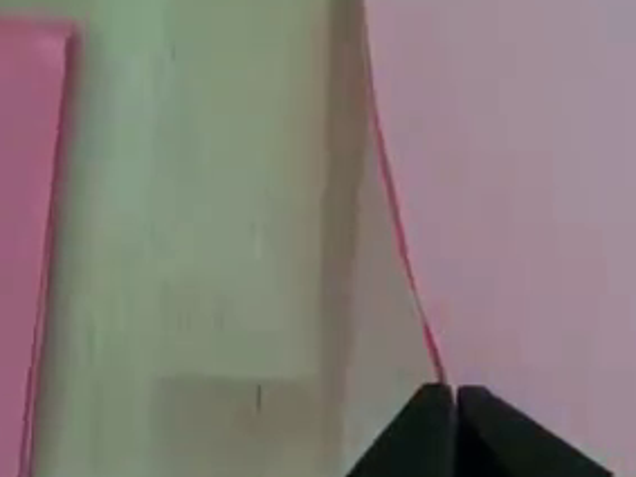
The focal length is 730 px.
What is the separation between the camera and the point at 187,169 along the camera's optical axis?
0.193 meters

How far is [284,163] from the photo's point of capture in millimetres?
198

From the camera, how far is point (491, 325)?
0.207 metres

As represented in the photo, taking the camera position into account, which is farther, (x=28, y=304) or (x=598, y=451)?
(x=598, y=451)

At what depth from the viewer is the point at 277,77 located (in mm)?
201

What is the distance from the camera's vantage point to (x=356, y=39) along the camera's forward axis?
20.7cm

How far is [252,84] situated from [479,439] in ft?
0.449

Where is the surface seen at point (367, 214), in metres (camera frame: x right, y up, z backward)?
(0.014, 0.006, -0.202)

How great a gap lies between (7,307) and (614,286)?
16.8cm

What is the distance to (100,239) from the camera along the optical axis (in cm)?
18.6

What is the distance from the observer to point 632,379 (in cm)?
21.5

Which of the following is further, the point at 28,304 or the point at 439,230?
the point at 439,230

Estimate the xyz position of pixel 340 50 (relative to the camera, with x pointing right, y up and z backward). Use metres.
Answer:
(0.007, 0.051, -0.205)

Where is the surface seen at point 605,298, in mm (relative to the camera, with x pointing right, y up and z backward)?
(88, -18, -216)

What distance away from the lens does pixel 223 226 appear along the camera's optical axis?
193 millimetres

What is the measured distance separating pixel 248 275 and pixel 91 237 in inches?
1.55

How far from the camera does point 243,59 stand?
0.654 feet

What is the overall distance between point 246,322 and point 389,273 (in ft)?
0.136

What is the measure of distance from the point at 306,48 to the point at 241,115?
26 mm
